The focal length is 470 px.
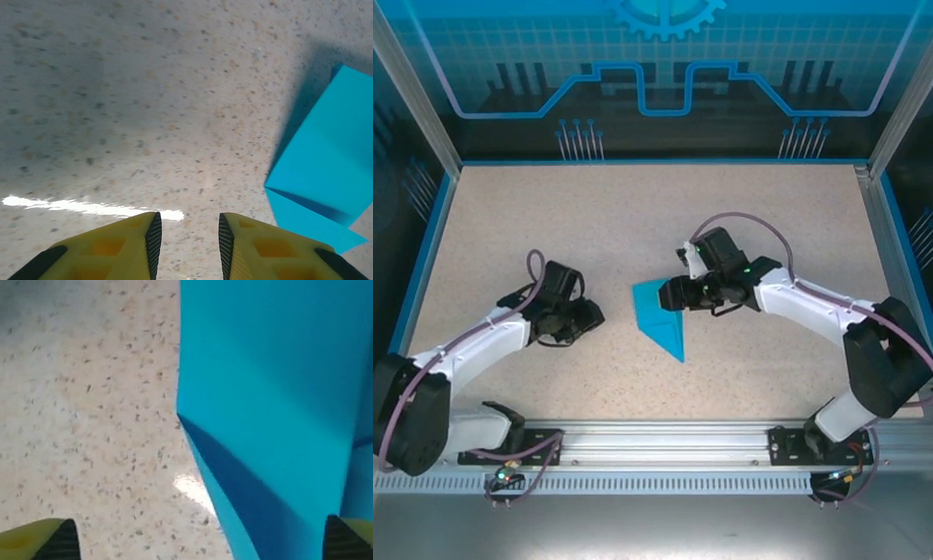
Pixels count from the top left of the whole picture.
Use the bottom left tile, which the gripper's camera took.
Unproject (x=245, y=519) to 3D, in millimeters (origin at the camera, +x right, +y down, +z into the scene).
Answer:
(23, 38, 184)

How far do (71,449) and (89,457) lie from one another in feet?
0.04

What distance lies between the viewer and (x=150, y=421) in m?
0.23

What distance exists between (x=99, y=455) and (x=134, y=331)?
0.223 feet

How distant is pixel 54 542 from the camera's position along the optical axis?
8.1 cm

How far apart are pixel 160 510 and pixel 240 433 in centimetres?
7.0

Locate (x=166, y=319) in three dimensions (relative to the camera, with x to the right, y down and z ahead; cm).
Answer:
(-0.9, -4.7, 21.6)

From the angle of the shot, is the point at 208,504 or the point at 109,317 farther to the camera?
the point at 109,317

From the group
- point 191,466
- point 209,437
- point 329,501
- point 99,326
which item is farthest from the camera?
point 99,326

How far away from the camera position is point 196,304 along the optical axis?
0.591 ft

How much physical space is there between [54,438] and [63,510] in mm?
40

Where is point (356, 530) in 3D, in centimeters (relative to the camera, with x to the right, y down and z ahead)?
(2.9, 1.9, 8.2)

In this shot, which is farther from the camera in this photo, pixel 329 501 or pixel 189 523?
pixel 189 523

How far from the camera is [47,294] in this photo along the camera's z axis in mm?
259

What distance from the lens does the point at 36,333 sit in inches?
10.49

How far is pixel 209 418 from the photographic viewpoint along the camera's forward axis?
0.635ft

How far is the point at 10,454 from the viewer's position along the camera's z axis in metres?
0.29

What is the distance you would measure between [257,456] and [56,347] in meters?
0.14

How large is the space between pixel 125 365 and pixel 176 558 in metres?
0.10

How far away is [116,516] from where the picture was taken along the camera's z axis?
0.24 metres

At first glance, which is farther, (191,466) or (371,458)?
(191,466)

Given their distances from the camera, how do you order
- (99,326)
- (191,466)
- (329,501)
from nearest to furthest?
(329,501) < (191,466) < (99,326)

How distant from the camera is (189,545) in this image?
8.75 inches
